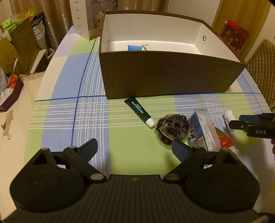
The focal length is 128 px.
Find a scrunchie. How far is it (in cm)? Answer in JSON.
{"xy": [172, 127], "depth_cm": 20.9}
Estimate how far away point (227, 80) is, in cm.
26.0
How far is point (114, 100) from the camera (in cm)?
27.1
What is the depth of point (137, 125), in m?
0.244
